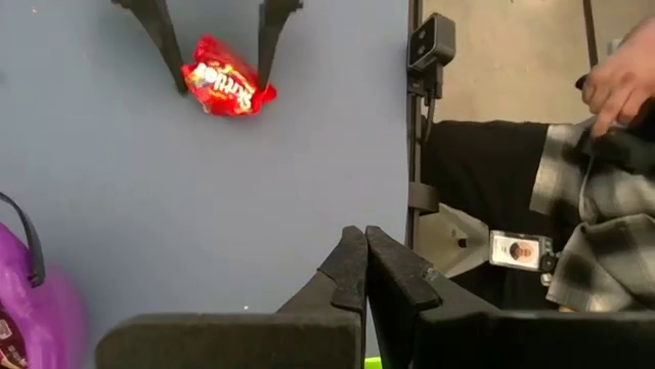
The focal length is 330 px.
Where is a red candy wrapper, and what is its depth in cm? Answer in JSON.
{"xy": [219, 77], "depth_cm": 27.0}
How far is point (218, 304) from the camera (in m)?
0.257
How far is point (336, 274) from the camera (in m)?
0.071
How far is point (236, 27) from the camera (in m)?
0.309
